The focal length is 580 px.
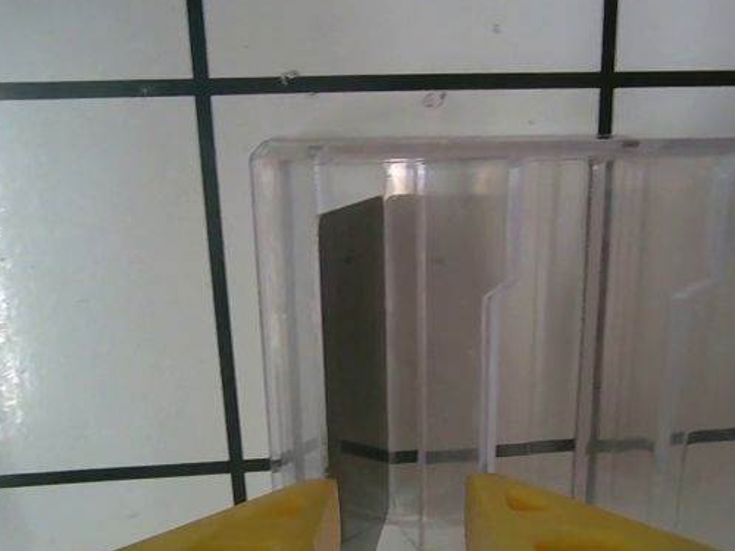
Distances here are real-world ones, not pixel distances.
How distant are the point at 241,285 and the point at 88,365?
0.045 metres

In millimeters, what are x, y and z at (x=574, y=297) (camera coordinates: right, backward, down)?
(56, -155, 6)

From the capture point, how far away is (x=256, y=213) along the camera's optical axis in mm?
146

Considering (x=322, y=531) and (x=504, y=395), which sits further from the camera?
(x=504, y=395)

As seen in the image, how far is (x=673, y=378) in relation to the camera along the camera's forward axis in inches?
6.33

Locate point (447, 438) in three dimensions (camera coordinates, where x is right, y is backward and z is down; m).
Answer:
(0.022, -0.160, 0.046)

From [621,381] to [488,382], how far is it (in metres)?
0.038

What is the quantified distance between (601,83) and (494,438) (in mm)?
99

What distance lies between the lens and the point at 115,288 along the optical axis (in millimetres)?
149

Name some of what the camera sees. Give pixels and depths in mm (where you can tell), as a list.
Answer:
- clear box [581, 227]
- grey credit card [375, 329]: 144 mm

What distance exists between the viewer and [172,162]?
144 mm

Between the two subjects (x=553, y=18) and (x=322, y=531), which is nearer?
(x=322, y=531)

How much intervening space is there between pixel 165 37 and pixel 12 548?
0.143 metres

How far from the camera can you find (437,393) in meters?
0.157

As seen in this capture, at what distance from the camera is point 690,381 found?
161 millimetres

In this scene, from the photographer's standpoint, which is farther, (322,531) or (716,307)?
(716,307)

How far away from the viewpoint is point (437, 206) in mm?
148

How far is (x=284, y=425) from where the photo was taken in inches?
6.19
